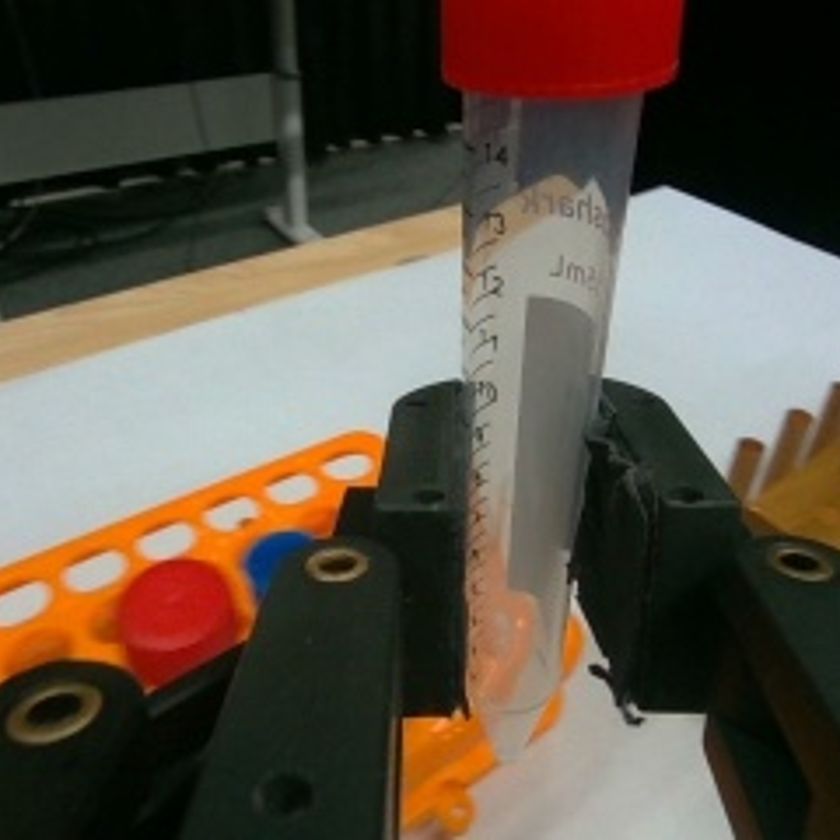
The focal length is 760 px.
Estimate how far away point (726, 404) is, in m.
0.408
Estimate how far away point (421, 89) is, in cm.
251.4
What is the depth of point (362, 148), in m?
2.510
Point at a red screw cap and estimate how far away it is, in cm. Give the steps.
Position in the image: (176, 614)
Edge pixels: (124, 636), (227, 601)
Apparent span = √((227 - 124)² + (636 - 601)²) = 109 px
Physical span ≈ 2.8 cm
Distance = focal length × physical span / apparent span = 760 × 2.8 / 109 = 19.5 cm
